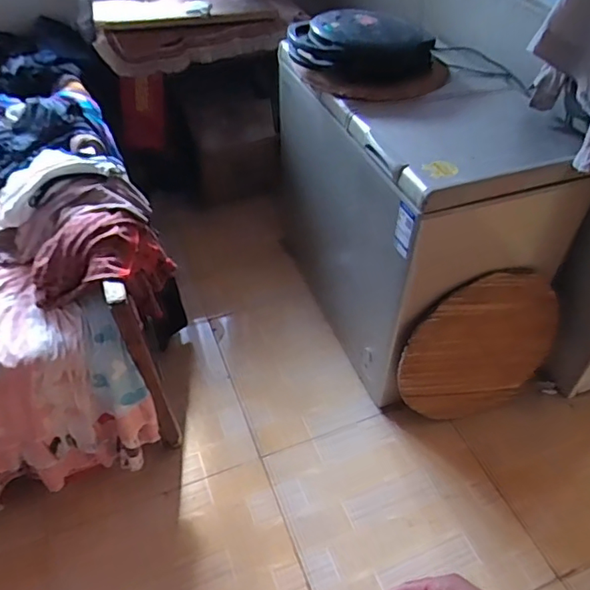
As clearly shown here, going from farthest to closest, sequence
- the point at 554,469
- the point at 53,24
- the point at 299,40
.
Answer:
the point at 53,24, the point at 554,469, the point at 299,40

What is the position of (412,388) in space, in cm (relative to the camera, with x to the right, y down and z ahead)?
(36.2, 28.7, 157.8)

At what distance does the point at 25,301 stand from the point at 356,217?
35.48 inches

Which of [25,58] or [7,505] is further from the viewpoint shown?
[25,58]

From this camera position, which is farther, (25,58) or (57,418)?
(25,58)

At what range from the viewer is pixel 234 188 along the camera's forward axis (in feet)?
7.675

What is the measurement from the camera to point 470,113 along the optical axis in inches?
52.10

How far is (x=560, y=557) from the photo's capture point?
1527 millimetres

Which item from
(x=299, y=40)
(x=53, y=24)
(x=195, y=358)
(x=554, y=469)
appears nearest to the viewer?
(x=299, y=40)

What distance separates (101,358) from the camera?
125.6 centimetres

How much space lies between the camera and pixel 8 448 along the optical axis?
1330mm

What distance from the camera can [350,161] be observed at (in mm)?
1394

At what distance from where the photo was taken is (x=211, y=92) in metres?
2.164

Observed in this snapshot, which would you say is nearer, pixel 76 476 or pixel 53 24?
pixel 76 476

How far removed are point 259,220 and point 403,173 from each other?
1205 millimetres

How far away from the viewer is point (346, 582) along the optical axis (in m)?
1.335

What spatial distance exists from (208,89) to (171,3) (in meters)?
0.373

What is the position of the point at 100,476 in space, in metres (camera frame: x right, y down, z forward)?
(-0.571, 0.534, 1.536)

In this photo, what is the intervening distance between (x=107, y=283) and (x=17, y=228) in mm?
400

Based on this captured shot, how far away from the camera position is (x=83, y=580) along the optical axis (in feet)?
4.643

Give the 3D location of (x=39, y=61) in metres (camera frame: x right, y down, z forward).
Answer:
(-0.998, -0.914, 2.055)

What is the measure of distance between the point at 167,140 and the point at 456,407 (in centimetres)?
161.4

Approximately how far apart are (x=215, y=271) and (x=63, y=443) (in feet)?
3.536
